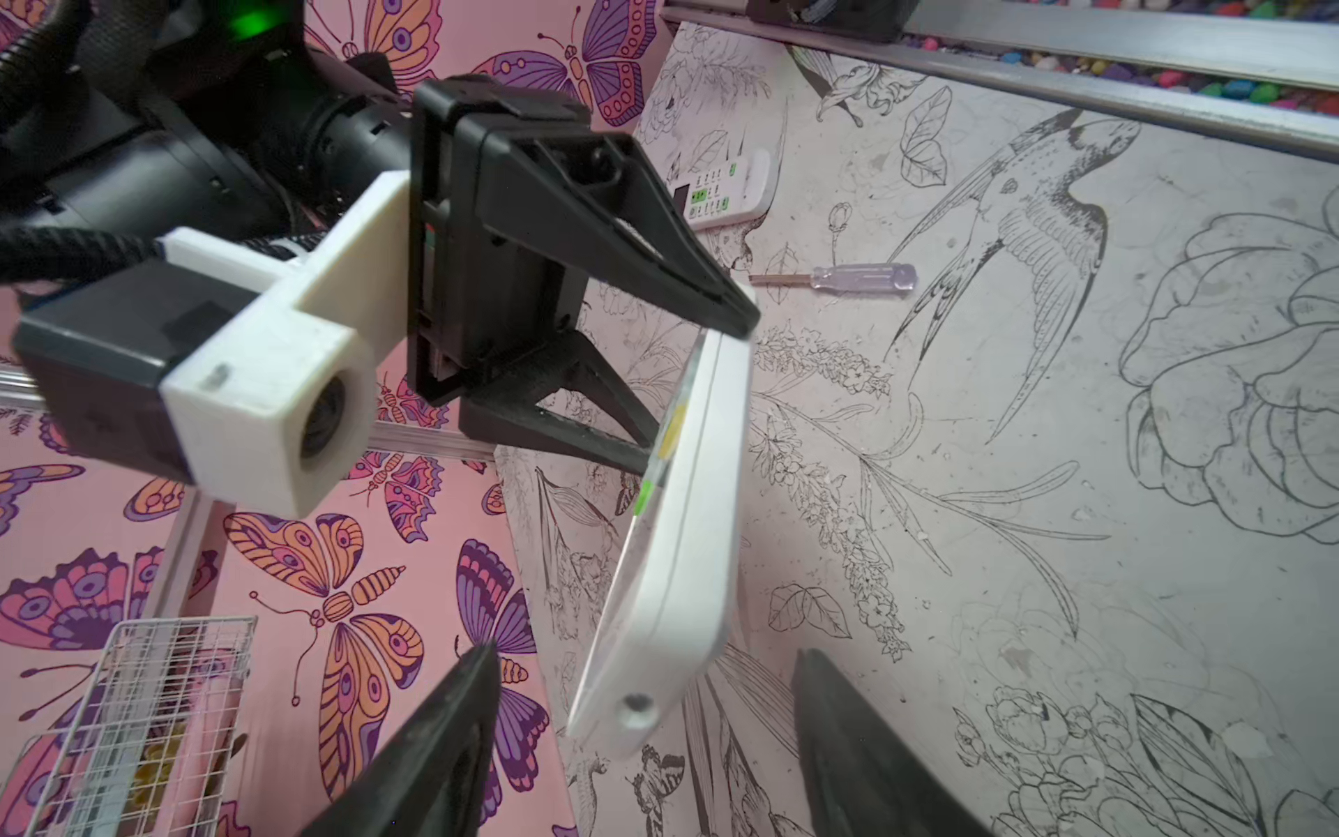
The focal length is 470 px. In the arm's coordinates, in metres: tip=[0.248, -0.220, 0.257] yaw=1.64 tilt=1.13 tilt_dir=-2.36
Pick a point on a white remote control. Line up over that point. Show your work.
White remote control: at (727, 193)
Where the gripper would land: (1043, 604)
Offset right in the image ≈ -0.166 m
Offset up in the image ≈ 0.332 m
Image right, in the arm's axes = (cos(yaw), sin(yaw)) = (cos(1.64), sin(1.64)) = (-0.069, 0.998)
Image up, in the arm's axes = (-sin(yaw), cos(yaw)) = (-0.998, -0.069)
Move = offset right × image right + offset up × image up = -0.166 × (-0.069, 0.998) + 0.332 × (-0.998, -0.069) = (-0.320, -0.189) m
Goal = tip + move = (0.248, -0.220) + (-0.320, -0.189) = (-0.072, -0.409) m
Length of the move = √((-0.320)² + (-0.189)²) = 0.372 m
Lined up before moving (within 0.02 m)? 0.372 ≥ 0.02, so no
